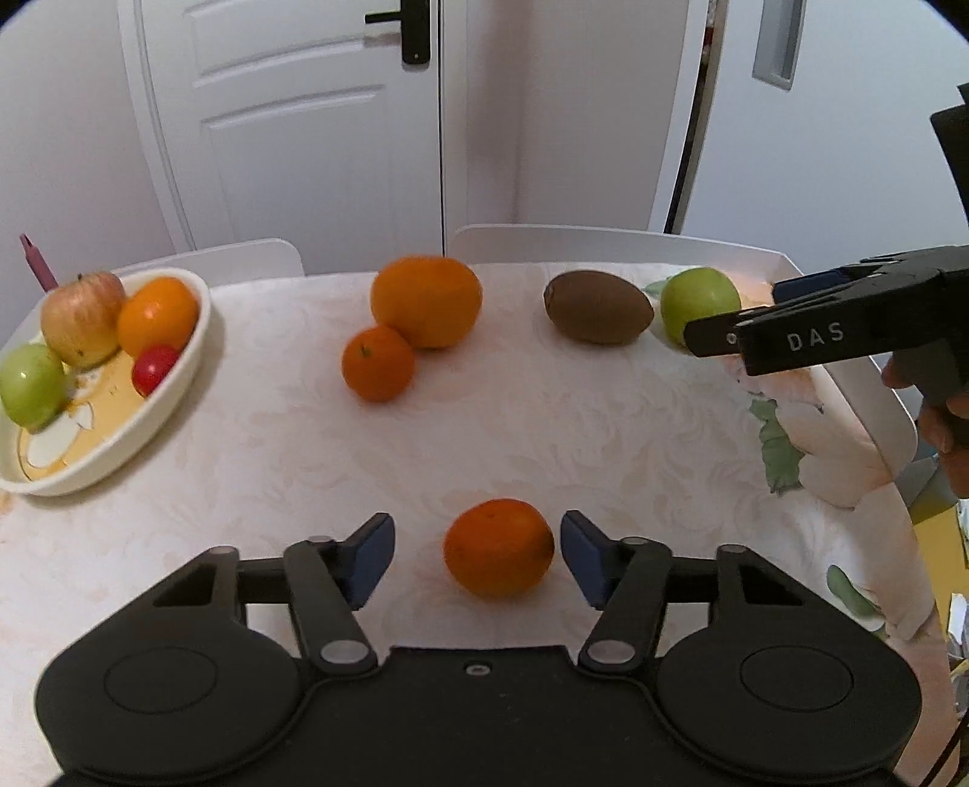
the cream bowl at (182,388)–the small orange at (498,548) distance = 18.8 cm.
breadth of the small orange at (498,548) = 3.8 cm.
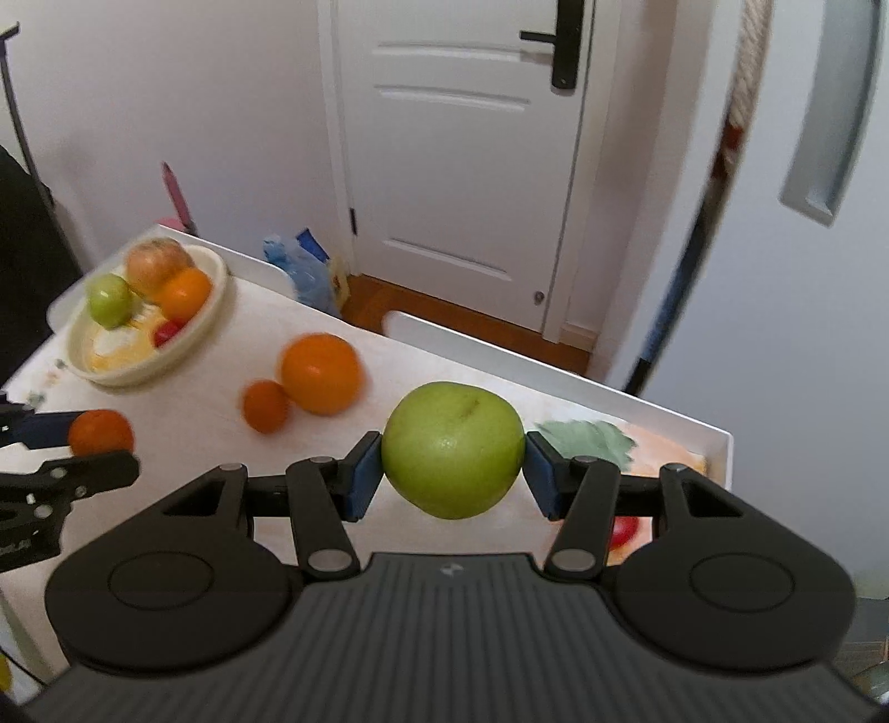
breadth of the green apple at (453,449) = 4.4 cm.
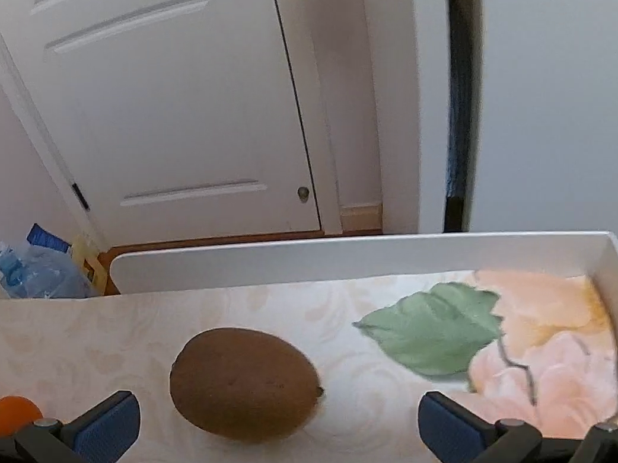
breadth of the brown kiwi at (244,392) = 6.4 cm.
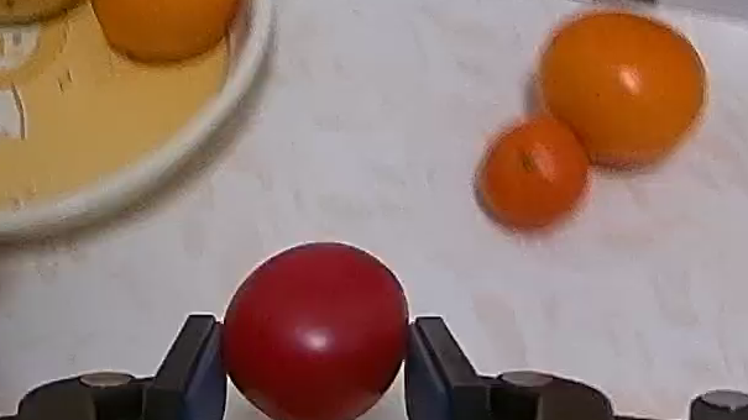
breadth of the red fruit at (315,332) = 3.0 cm.
